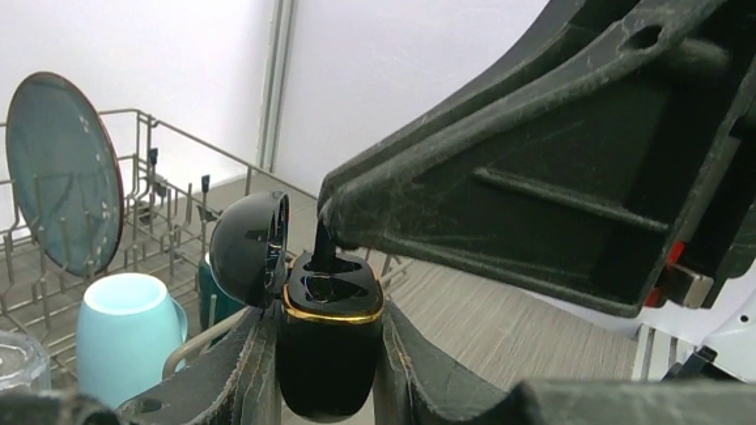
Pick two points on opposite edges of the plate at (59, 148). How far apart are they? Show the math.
Actual size ≈ 19.9 cm
Edge pixels: (42, 73), (86, 272)
Size in the image = √((86 − 42)² + (272 − 73)²) = 204 px
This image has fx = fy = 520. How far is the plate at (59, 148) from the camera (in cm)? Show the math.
Distance from the camera = focal length × actual size / size in the image = 520 × 19.9 / 204 = 50.7 cm
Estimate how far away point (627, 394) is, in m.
0.035
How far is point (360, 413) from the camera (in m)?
0.503
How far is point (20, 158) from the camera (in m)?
0.555
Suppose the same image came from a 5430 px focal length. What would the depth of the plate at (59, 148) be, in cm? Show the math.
Distance from the camera = focal length × actual size / size in the image = 5430 × 19.9 / 204 = 529.7 cm
